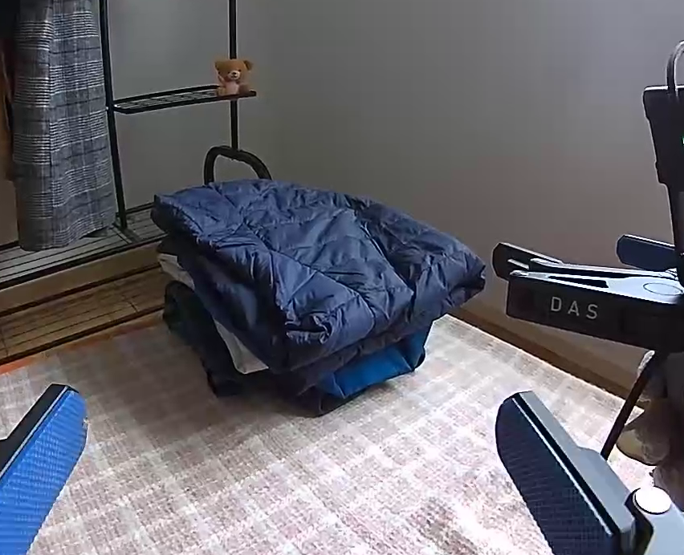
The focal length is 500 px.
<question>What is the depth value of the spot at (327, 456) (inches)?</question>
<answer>~18.8 inches</answer>
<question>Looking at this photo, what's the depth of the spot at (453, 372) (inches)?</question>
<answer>~24.4 inches</answer>
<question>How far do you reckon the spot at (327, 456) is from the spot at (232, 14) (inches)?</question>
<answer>~46.2 inches</answer>
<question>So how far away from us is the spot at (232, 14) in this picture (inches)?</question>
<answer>~46.7 inches</answer>
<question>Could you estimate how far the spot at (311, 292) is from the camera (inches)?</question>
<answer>~18.7 inches</answer>
